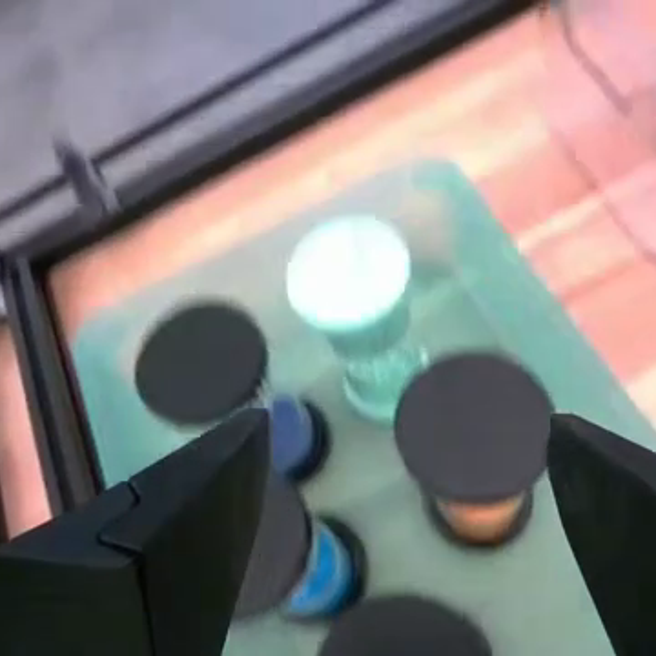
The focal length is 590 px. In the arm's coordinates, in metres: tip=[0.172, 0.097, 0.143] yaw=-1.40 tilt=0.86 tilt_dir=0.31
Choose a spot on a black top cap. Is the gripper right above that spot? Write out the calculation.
Black top cap: pixel (405, 625)
Going straight down, the gripper lands at: (436, 561)
Offset right in the image ≈ -0.007 m
Offset up in the image ≈ -0.029 m
Image right, in the arm's axes = (cos(yaw), sin(yaw)) = (cos(-1.40), sin(-1.40)) = (0.170, -0.985)
Image up, in the arm's axes = (-sin(yaw), cos(yaw)) = (0.985, 0.170)
Move = offset right × image right + offset up × image up = -0.007 × (0.170, -0.985) + (-0.029) × (0.985, 0.170) = (-0.030, 0.002) m
New position = tip + move = (0.172, 0.097) + (-0.030, 0.002) = (0.142, 0.099) m
Distance to move = √((-0.030)² + 0.002²) = 0.030 m
Lined up (within 0.02 m)? 0.030 ≥ 0.02, so no
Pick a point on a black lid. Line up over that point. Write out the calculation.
Black lid: pixel (474, 412)
Going straight down, the gripper lands at: (436, 561)
Offset right in the image ≈ 0.016 m
Offset up in the image ≈ 0.027 m
Image right, in the arm's axes = (cos(yaw), sin(yaw)) = (cos(-1.40), sin(-1.40)) = (0.170, -0.985)
Image up, in the arm's axes = (-sin(yaw), cos(yaw)) = (0.985, 0.170)
Move = offset right × image right + offset up × image up = 0.016 × (0.170, -0.985) + 0.027 × (0.985, 0.170) = (0.029, -0.011) m
New position = tip + move = (0.172, 0.097) + (0.029, -0.011) = (0.201, 0.086) m
Distance to move = √(0.029² + (-0.011)²) = 0.031 m
Lined up before the move (within 0.02 m)? 0.031 ≥ 0.02, so no
